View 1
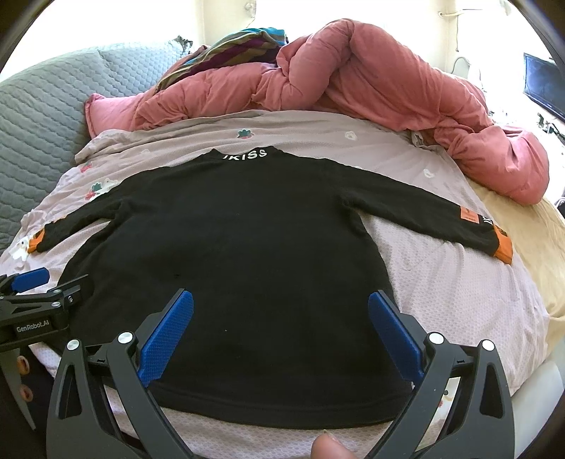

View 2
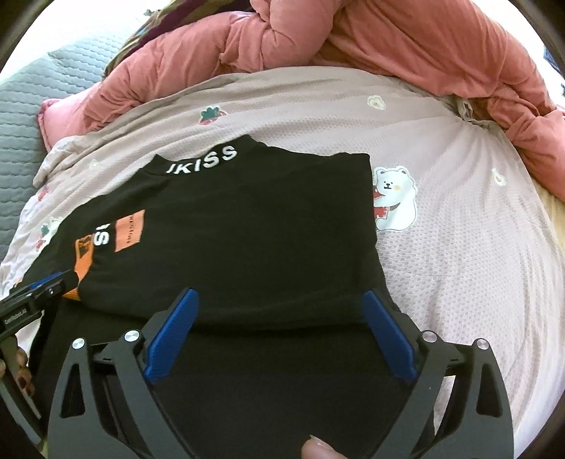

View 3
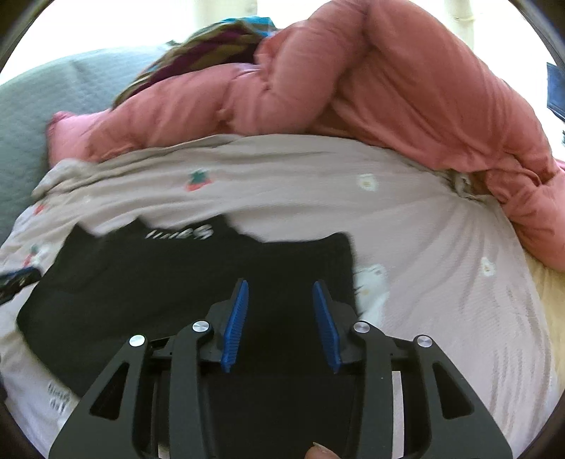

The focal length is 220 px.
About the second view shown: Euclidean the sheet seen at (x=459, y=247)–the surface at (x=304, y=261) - 147 millimetres.
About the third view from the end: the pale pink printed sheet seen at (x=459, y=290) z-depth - 189 millimetres.
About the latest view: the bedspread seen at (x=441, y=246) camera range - 224 millimetres.
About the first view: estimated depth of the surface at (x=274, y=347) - 165 millimetres.
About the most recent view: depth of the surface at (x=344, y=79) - 368 millimetres.
